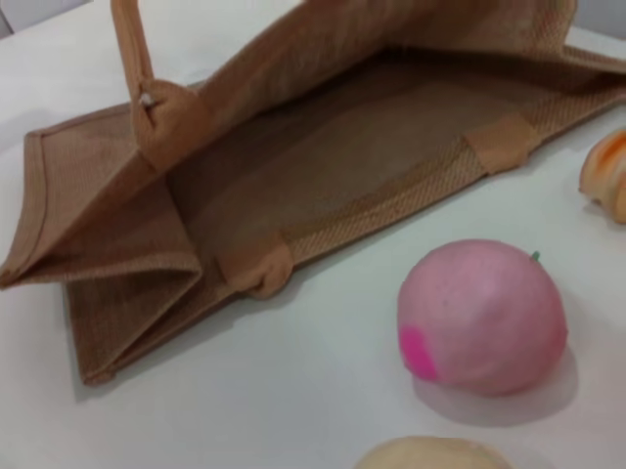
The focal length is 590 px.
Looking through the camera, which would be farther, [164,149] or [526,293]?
[164,149]

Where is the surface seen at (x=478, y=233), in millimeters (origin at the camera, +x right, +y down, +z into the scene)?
(81, -1, 301)

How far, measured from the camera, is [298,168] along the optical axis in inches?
14.50

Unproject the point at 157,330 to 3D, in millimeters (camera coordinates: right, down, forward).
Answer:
(-76, 45, 279)

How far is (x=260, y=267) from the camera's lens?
290mm

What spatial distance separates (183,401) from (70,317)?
0.284 feet

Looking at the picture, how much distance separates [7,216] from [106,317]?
0.600ft

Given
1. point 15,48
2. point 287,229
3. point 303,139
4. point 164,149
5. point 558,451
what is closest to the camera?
point 558,451

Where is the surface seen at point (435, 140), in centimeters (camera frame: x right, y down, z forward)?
(7.0, -5.8, 35.9)

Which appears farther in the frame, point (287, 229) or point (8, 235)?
point (8, 235)

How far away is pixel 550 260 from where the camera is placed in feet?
0.908

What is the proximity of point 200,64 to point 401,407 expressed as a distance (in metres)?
0.419

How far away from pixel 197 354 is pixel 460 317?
12.8 cm

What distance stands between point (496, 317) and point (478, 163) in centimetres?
14.4

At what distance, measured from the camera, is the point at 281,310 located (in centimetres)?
28.8

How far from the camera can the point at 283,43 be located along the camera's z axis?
0.998 ft

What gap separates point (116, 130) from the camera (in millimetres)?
428

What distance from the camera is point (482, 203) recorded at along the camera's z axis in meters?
0.317

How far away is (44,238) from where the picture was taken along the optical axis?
290mm

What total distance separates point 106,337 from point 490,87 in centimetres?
27.9

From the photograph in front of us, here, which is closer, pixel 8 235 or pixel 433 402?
pixel 433 402

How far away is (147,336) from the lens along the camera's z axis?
279 mm

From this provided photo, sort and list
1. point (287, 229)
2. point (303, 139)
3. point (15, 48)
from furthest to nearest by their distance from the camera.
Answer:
point (15, 48)
point (303, 139)
point (287, 229)
